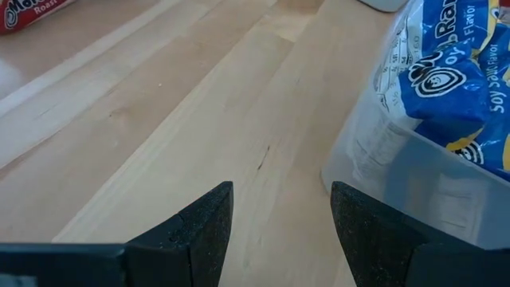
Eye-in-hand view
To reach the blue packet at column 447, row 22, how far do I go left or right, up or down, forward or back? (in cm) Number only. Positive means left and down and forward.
-8, -7, 4
